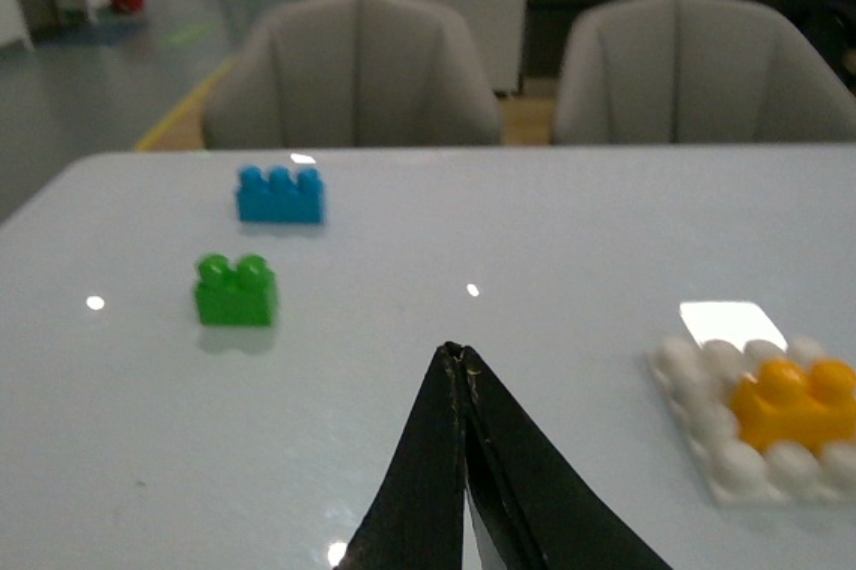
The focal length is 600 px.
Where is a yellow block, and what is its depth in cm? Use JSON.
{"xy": [799, 403], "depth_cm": 35.8}
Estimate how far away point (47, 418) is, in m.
0.427
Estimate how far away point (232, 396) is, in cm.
44.0
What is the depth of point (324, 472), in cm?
37.9
